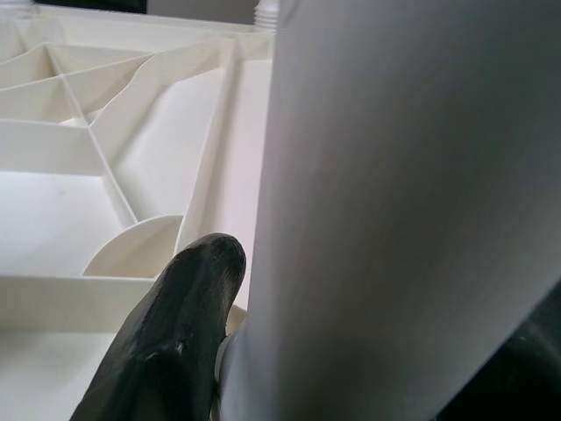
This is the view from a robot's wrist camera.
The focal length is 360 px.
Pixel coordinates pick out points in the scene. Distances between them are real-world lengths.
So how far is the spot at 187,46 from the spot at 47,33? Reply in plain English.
Straight-line distance, the spot at 187,46 to the spot at 47,33: 5.4 inches.
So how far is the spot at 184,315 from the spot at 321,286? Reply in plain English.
Straight-line distance, the spot at 184,315 to the spot at 321,286: 0.9 inches.
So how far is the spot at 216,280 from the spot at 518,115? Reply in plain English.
Straight-line distance, the spot at 216,280 to the spot at 518,115: 2.3 inches.
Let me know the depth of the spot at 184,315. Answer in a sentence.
From where the picture was taken, the spot at 184,315 is about 2.4 inches away.
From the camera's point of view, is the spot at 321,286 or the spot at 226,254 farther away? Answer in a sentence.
Of the spot at 226,254 and the spot at 321,286, the more distant from the viewpoint is the spot at 226,254.
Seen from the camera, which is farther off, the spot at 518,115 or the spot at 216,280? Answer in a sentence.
Ranking the spot at 518,115 and the spot at 216,280 by depth, the farther comes out as the spot at 216,280.
